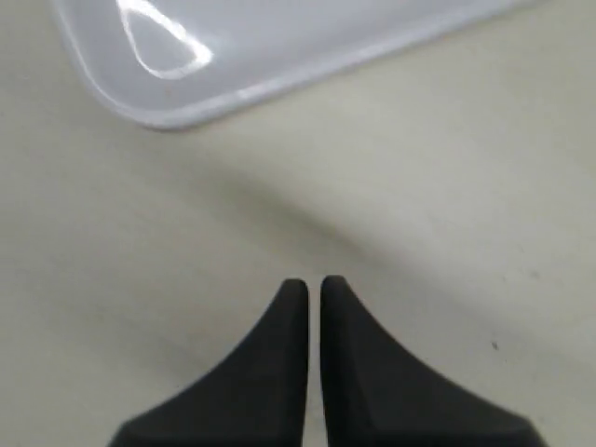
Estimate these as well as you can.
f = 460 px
- Guess how far point (469, 123) is from the lens. I need it in inches.
- ~7.2 inches
- Give the depth of point (204, 31) relative to the camera. I need it in inches.
- ~6.8 inches
- Distance of point (189, 276) from the lens? I need it in inches.
- ~7.3 inches
- Estimate how far from the lens point (44, 353) is. I need it in inches.
- ~7.4 inches
- How far is point (138, 226) located from point (44, 353)? I need it in inches.
- ~2.6 inches
